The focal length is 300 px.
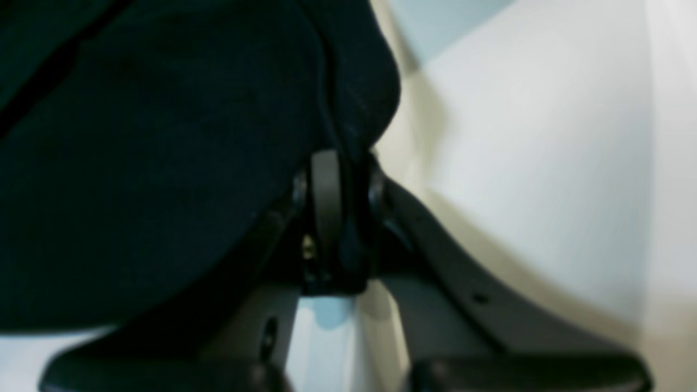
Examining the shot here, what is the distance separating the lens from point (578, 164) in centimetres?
12.2

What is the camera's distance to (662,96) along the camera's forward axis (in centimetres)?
12.9

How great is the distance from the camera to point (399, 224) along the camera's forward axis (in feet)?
0.263

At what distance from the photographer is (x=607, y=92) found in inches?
4.99

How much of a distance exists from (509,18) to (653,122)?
0.077m

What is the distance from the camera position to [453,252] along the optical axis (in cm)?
7.0

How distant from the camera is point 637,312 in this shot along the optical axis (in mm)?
117

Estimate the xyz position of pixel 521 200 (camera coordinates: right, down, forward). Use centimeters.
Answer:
(6.9, 0.2, 11.8)

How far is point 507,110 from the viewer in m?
0.123

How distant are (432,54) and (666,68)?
108 mm

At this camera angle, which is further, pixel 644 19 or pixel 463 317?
pixel 644 19

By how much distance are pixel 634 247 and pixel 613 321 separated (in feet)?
0.102

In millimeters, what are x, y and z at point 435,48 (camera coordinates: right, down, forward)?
(36, -62, 124)

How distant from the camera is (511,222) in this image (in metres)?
0.117

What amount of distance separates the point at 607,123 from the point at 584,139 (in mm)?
14

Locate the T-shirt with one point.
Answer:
(136, 163)
